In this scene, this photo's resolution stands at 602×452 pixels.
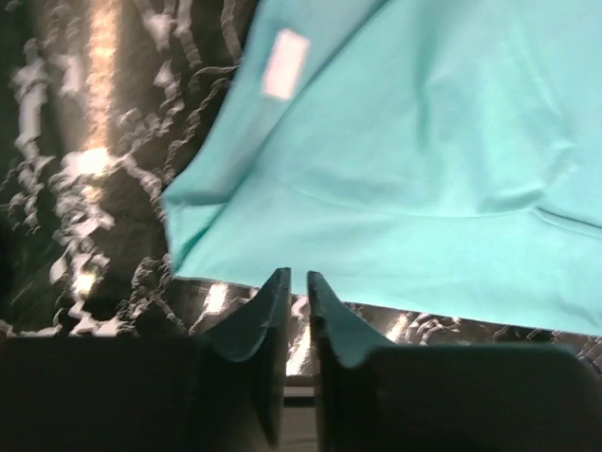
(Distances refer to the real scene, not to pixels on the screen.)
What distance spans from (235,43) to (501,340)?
1.113ft

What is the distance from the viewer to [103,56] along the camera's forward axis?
0.505 ft

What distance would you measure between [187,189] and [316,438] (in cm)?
29.0

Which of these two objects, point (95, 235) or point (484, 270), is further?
point (484, 270)

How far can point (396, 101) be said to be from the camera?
0.193 metres

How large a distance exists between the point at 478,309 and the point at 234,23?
0.887ft

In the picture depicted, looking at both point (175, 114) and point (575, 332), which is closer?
point (175, 114)

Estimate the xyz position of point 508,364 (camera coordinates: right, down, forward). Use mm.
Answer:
(18, 12, 32)

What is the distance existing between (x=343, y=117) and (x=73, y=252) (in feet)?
0.528

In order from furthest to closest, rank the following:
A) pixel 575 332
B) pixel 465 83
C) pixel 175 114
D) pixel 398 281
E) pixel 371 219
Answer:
pixel 575 332 > pixel 398 281 > pixel 371 219 > pixel 465 83 > pixel 175 114

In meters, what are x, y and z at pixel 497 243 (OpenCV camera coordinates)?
(0.141, 0.012, 0.263)

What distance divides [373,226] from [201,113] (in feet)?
0.390

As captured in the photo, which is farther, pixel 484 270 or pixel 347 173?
pixel 484 270

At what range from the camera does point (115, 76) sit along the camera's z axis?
0.159 m

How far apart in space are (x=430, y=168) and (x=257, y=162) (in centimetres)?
10.1

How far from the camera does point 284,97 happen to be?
0.586ft

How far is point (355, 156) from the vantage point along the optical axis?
8.01 inches

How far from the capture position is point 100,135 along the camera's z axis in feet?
0.557

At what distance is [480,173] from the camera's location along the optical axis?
224 millimetres

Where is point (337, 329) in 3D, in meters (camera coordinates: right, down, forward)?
(0.009, 0.024, 0.085)

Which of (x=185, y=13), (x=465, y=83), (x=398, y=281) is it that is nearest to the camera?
(x=185, y=13)

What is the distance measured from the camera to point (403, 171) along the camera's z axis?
8.40 inches

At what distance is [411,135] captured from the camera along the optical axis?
0.204 m
